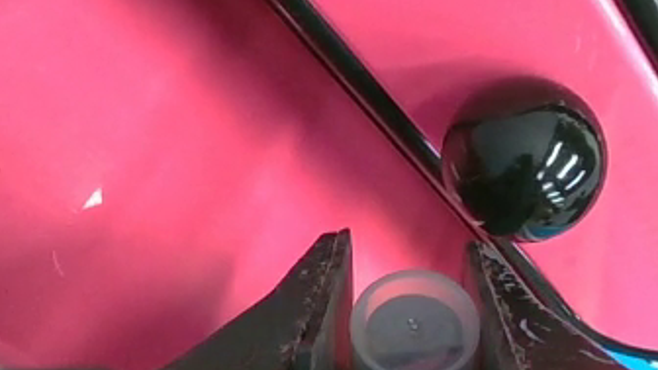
To slip past the dark round knob without contact, should the gripper travel along the left or right part of the frame?
A) left
B) right
A
If someone blew on the dark round knob from the side facing the middle of the photo, which way would it drift in the image, right or left?
A) left
B) right
B
